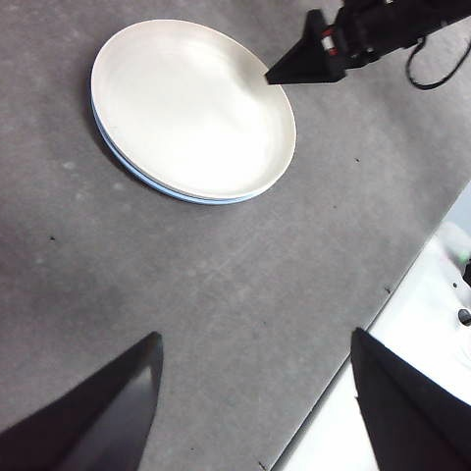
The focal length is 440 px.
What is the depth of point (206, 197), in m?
0.410
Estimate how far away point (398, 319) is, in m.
0.466
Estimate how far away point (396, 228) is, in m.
0.515
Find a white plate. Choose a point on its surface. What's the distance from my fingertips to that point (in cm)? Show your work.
Where the fingertips would meet: at (262, 343), depth: about 12.3 cm
White plate: at (192, 108), depth: about 45.9 cm
Ahead = object depth - fingertip depth = 45.9 - 12.3 = 33.6 cm
Right of the fingertips: about -6.9 cm
Down from the fingertips: about -16.1 cm
Distance = sqrt(ahead^2 + right^2 + down^2) = sqrt(33.6^2 + (-6.9)^2 + (-16.1)^2) = 37.9 cm
